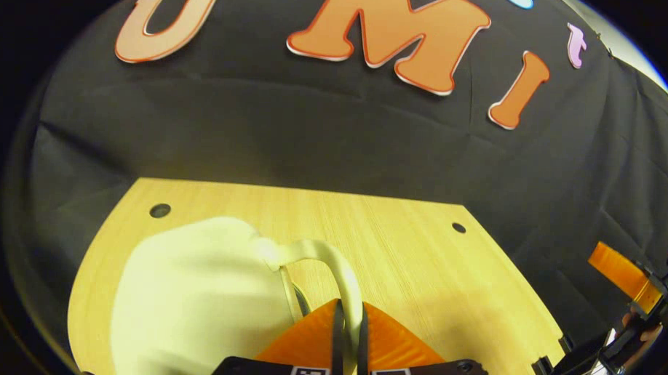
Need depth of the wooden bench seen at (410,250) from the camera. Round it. 56 cm
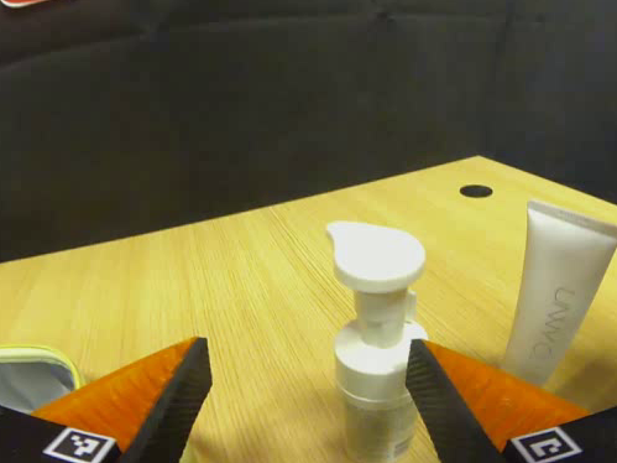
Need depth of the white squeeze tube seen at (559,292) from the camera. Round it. 19 cm
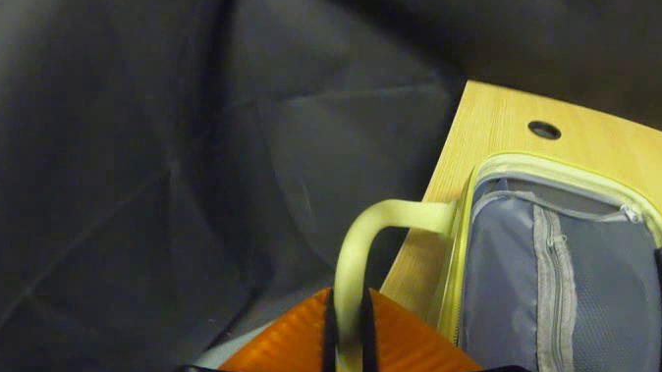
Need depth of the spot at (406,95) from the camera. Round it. 59 cm
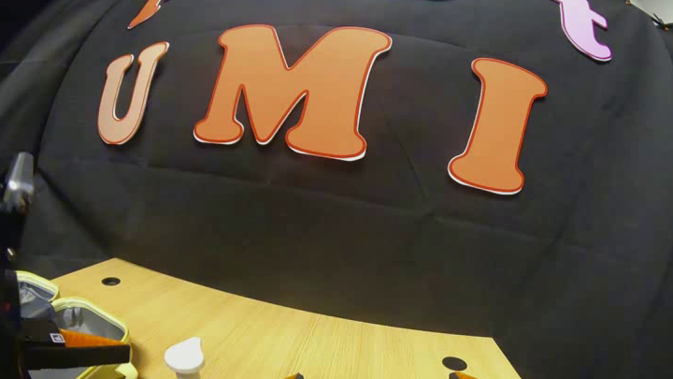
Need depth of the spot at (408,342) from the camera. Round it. 51 cm
